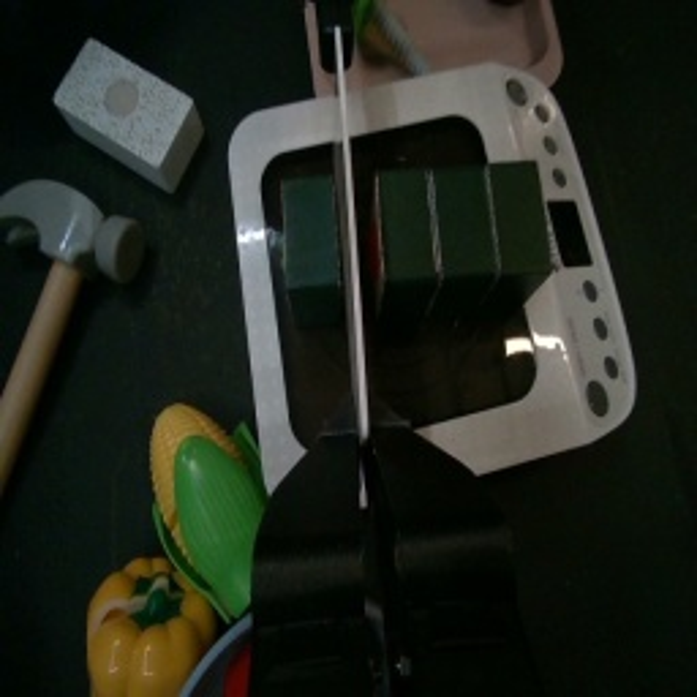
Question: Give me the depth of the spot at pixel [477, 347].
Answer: 18.2 centimeters

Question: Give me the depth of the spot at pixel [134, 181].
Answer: 21.0 centimeters

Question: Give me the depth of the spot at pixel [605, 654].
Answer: 18.8 centimeters

